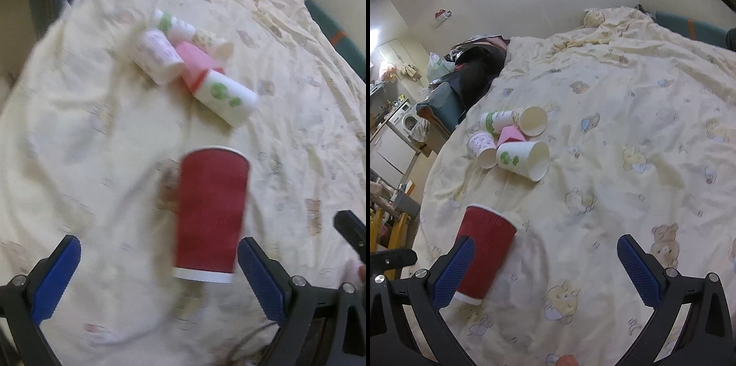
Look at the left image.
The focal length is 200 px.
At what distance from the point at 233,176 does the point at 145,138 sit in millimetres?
129

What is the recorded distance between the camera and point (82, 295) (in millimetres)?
154

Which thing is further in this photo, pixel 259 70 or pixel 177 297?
pixel 259 70

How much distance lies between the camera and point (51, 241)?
0.164 metres

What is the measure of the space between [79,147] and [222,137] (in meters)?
0.205

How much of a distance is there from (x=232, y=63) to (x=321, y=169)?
299mm

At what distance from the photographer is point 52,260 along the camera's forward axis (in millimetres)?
76

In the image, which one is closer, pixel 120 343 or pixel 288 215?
pixel 120 343

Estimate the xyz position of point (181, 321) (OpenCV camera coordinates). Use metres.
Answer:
(0.003, 0.159, 0.193)

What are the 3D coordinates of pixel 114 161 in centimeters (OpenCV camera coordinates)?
(-8.4, -2.7, 23.6)

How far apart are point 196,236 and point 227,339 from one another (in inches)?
6.77

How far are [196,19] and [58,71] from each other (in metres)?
0.365

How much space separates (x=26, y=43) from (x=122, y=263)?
0.828 m

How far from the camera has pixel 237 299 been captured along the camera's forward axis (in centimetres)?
23.2

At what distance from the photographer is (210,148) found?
0.670 ft

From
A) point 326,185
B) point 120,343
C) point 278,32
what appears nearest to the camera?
point 120,343

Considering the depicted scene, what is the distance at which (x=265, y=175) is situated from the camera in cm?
31.5

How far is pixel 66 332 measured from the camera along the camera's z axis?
125 mm

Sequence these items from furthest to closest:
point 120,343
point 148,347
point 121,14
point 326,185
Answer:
point 326,185, point 121,14, point 148,347, point 120,343

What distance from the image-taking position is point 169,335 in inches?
7.24

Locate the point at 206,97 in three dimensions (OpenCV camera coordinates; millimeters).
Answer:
(36, -122, 270)

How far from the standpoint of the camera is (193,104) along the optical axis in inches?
11.81
